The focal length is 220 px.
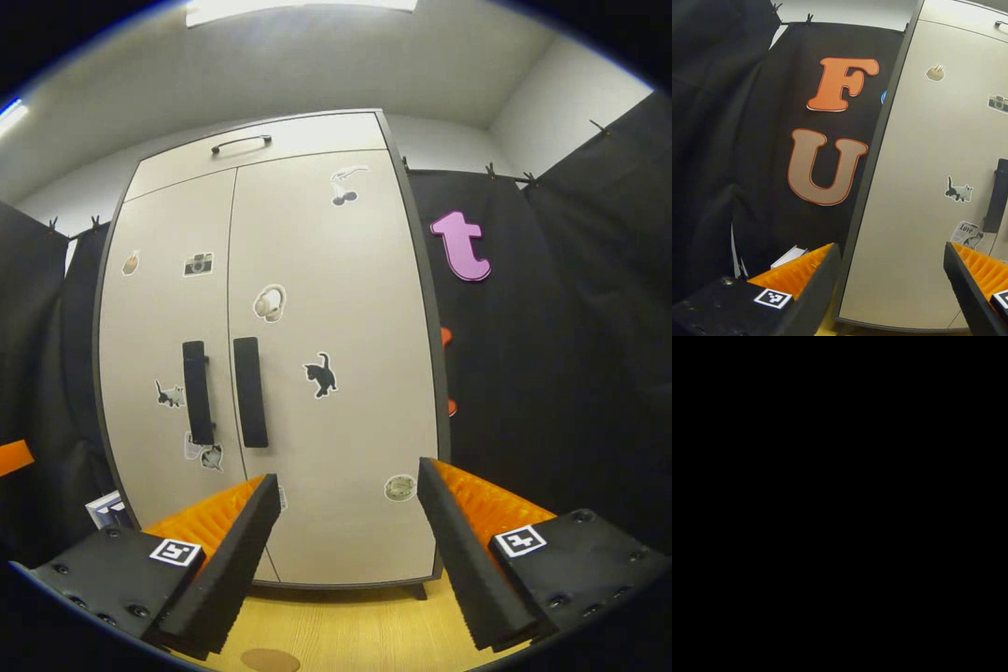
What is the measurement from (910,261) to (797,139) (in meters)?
0.70

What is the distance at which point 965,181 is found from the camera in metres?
0.33

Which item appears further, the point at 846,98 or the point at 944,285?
the point at 846,98

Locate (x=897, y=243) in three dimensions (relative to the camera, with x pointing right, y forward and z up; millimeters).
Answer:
(98, 359, -158)

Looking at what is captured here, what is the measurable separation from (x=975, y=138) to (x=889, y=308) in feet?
1.45

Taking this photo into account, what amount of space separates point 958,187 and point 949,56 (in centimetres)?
31.0

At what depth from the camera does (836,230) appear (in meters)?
0.84

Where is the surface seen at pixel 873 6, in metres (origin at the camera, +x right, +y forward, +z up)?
(0.140, 1.061, 1.257)

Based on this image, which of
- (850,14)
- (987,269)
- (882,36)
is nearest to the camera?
(987,269)

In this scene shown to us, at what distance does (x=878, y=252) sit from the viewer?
368 mm

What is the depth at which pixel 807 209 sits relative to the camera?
0.87 meters

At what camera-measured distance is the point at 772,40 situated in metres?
0.92

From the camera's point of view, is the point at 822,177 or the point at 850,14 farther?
the point at 850,14

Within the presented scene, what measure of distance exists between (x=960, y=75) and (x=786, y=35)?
3.376 ft

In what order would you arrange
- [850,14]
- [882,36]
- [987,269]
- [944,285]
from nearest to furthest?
[987,269], [944,285], [882,36], [850,14]

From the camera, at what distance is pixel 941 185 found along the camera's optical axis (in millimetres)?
342

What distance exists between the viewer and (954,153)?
33.8 cm

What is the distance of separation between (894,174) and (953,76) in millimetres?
253

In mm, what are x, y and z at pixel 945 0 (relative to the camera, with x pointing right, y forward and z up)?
(248, 352, 522)

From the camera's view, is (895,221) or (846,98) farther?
(846,98)

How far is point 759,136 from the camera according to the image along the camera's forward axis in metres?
0.88

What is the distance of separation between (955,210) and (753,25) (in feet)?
3.67

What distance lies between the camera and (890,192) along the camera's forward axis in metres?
0.36
